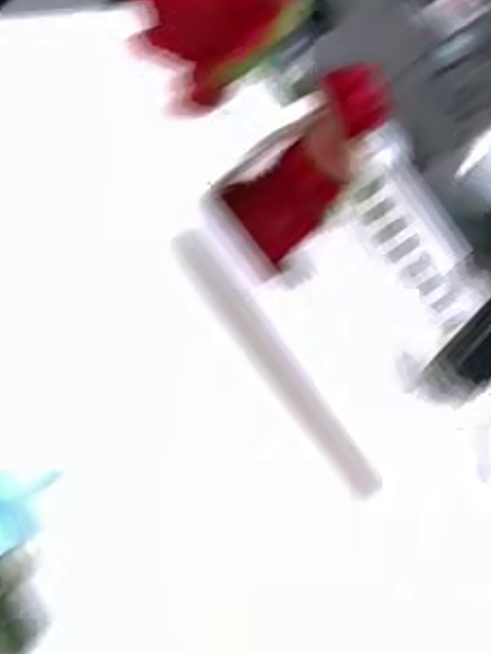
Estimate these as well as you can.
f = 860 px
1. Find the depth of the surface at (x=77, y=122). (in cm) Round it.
Roughly 72cm
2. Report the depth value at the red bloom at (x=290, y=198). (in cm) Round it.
Roughly 76cm
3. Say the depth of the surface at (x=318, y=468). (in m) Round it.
Roughly 0.73m
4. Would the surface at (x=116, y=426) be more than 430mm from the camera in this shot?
Yes
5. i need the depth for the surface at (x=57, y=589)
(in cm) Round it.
Roughly 48cm
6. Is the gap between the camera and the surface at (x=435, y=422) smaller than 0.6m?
No
